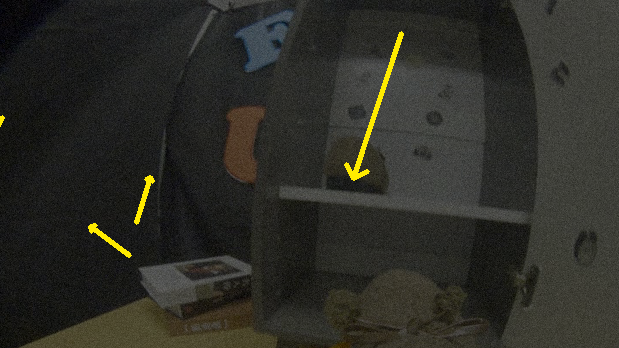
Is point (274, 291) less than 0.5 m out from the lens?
Yes.
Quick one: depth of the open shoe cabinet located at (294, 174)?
The distance between the lens and the open shoe cabinet located at (294, 174) is 0.445 m.
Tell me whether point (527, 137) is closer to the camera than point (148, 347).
Yes.
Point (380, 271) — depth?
The estimated depth of point (380, 271) from the camera is 0.560 m.
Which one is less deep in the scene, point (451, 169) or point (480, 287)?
Of point (480, 287) and point (451, 169), the one nearer the lens is point (480, 287).
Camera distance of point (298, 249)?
Point (298, 249) has a depth from the camera of 0.486 m.
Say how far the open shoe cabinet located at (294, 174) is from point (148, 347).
The distance of the open shoe cabinet located at (294, 174) from point (148, 347) is about 0.478 m.
